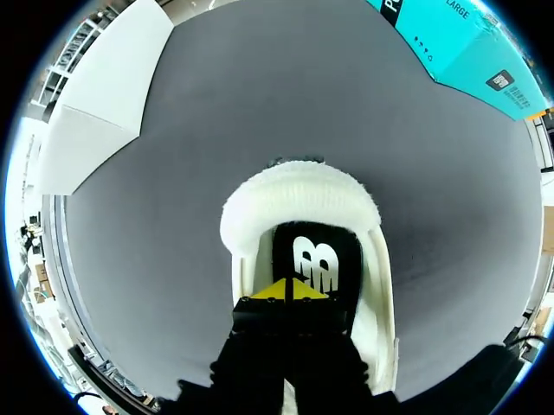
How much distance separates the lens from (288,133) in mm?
154

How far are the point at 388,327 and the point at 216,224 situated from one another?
16.1cm

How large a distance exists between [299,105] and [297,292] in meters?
0.159

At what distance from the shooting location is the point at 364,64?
0.477ft

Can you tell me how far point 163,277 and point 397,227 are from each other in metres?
0.261

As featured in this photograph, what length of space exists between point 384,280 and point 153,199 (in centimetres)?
23.1

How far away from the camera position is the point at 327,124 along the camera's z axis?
0.151m

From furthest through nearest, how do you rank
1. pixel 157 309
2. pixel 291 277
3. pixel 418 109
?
1. pixel 157 309
2. pixel 418 109
3. pixel 291 277

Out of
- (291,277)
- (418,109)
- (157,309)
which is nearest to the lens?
(291,277)

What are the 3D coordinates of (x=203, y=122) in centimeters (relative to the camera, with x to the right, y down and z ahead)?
(-9.1, -9.6, 16.0)

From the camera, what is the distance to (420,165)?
0.145 m

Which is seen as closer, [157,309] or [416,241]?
[416,241]

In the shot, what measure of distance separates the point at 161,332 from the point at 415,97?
0.462 metres

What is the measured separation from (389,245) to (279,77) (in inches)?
7.95

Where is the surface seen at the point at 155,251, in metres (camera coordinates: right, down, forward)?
(-0.159, 0.045, 0.168)

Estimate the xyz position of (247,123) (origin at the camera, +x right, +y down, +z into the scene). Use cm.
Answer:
(-4.1, -8.6, 15.6)

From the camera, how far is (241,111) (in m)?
0.157

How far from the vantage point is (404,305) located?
0.150 metres

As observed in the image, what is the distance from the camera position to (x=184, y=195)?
16.3 cm

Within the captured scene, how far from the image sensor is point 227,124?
158mm

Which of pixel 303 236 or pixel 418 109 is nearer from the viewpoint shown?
pixel 303 236

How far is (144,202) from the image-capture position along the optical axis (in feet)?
0.550

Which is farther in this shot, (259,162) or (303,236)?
(259,162)
